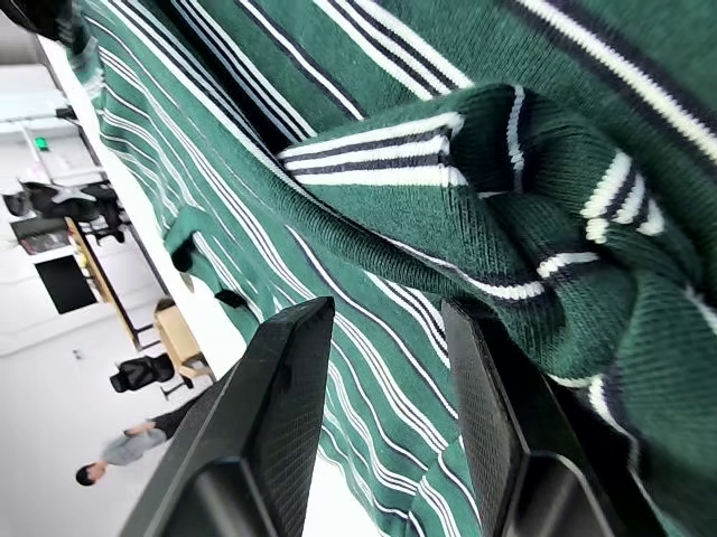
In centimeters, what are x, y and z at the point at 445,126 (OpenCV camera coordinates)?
(1.3, -2.8, 5.9)

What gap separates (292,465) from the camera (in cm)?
6.6

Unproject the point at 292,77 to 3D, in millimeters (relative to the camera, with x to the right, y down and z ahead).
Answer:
(-26, -68, 111)

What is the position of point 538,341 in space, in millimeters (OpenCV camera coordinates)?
(30, 10, 61)

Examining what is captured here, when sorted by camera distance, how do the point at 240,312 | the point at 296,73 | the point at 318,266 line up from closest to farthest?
the point at 296,73 < the point at 318,266 < the point at 240,312

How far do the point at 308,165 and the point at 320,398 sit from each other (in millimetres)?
64

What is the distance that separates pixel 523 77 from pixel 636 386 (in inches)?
2.38

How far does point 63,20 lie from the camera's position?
0.230 m

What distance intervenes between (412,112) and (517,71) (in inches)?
0.89

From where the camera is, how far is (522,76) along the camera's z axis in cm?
6.8

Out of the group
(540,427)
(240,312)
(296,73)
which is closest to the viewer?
(540,427)

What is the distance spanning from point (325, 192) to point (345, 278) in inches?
2.41

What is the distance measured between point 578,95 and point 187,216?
0.310 m

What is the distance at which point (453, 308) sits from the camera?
0.080 metres

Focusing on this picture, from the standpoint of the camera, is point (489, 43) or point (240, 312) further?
point (240, 312)

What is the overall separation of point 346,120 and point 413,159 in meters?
0.050

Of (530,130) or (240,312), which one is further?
(240,312)

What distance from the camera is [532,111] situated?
0.060 m

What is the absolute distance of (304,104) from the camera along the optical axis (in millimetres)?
113

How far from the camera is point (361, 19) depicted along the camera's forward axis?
0.085 m

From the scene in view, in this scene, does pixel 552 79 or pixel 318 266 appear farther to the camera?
pixel 318 266

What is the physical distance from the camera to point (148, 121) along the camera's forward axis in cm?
25.0

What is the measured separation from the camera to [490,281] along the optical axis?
0.062 meters
